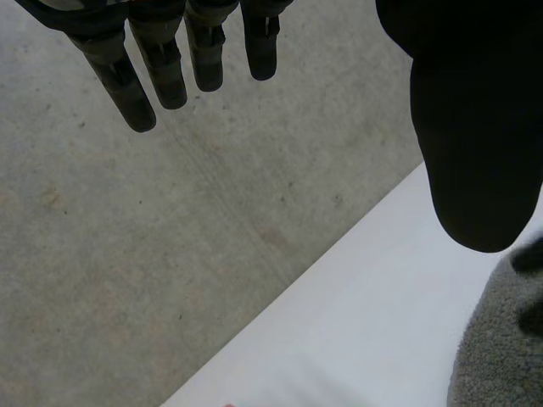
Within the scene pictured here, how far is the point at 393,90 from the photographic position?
864 mm

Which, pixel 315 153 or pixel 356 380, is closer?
pixel 356 380

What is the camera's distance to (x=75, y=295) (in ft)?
1.858

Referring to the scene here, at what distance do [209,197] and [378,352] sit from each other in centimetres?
42.6

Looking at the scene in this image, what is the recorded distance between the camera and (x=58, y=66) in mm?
590

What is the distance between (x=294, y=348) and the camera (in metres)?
0.477

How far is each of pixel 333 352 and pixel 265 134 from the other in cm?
46.7

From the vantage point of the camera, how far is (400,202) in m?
0.716

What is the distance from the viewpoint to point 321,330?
18.72 inches

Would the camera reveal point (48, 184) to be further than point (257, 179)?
No

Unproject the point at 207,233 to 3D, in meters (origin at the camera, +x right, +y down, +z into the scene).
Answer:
(-0.128, 0.054, 0.658)

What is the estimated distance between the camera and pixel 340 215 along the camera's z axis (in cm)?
77.2

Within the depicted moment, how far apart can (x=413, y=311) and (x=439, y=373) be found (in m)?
0.096

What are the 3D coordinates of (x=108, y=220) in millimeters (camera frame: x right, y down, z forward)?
(-295, 26, 596)

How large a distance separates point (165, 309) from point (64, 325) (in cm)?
16.5

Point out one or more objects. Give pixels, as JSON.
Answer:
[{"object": "towel", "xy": [496, 360]}]

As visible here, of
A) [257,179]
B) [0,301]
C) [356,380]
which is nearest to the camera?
[356,380]

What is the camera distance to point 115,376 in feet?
1.892
